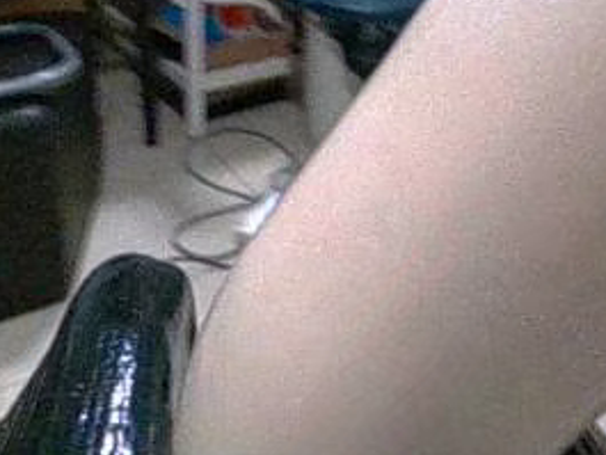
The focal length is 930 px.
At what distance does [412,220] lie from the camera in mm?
58

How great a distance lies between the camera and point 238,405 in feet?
0.207

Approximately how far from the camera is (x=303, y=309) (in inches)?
2.40

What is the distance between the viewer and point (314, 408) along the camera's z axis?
60 millimetres

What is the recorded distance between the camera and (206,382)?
6.6 centimetres

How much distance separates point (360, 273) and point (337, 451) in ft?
0.038

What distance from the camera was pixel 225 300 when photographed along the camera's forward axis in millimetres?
68

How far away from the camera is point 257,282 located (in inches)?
2.54

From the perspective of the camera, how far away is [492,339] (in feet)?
0.191

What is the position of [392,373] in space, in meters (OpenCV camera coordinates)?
(0.005, 0.009, 0.059)

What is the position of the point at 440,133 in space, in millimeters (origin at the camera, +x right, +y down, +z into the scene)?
(8, -6, 59)

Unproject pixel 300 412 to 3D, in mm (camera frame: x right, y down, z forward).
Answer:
(0, 12, 61)

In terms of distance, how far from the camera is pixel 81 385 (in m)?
0.064
